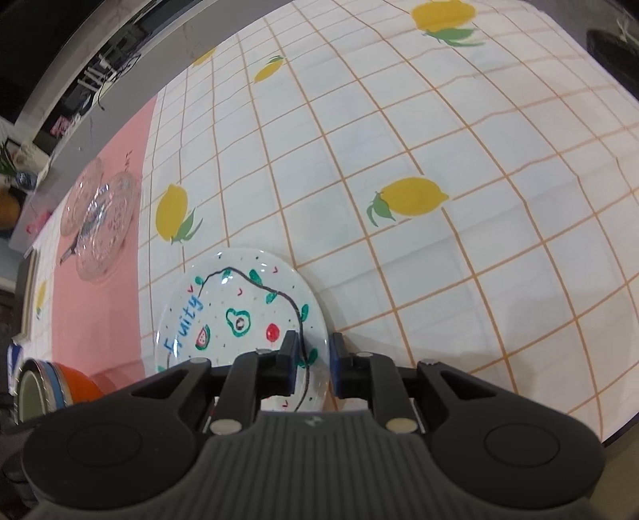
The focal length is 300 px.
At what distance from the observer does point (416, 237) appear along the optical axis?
17.2 cm

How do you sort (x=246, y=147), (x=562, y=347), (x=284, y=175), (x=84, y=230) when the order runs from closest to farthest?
(x=562, y=347), (x=284, y=175), (x=246, y=147), (x=84, y=230)

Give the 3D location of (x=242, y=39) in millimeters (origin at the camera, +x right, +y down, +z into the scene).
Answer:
(-108, -343, 339)

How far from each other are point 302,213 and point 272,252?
3.4 cm

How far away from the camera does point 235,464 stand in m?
0.044

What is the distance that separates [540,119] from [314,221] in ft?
0.627

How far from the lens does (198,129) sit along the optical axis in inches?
11.67

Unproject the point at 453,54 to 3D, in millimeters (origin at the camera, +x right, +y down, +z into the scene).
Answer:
(124, -195, 197)

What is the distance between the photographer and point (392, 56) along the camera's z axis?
0.220m

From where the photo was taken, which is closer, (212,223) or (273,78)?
(212,223)

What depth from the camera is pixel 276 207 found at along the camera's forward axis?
21.8 centimetres

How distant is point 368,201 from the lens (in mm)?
191

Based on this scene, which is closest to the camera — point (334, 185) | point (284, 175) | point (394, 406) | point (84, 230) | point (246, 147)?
point (394, 406)

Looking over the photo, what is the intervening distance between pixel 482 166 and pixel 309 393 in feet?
0.574

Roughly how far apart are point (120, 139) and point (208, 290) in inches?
16.52

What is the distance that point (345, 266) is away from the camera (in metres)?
0.185

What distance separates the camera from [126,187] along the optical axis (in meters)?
0.329

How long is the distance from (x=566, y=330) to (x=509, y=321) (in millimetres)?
38

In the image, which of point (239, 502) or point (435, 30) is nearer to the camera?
point (239, 502)

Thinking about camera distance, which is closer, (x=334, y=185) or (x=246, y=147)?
(x=334, y=185)

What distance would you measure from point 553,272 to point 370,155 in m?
0.145

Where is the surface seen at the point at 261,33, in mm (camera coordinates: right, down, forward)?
(-76, -337, 325)

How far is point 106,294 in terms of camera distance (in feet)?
0.944
